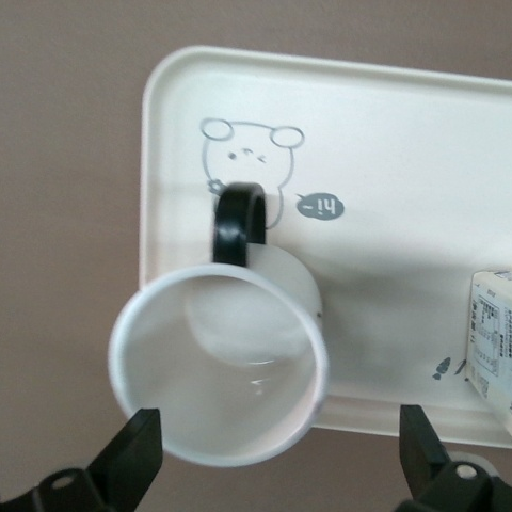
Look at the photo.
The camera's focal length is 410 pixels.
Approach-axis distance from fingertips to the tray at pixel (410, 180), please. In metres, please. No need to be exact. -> 0.09 m
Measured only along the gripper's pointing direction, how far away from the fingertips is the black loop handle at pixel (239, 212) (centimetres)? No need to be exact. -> 2 cm
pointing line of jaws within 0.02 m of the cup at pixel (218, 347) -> no
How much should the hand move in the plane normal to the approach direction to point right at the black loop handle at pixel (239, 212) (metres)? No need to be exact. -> left 0.02 m and up 0.08 m
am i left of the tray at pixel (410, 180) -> yes
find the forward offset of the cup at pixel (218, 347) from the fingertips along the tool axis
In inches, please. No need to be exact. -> 4 in
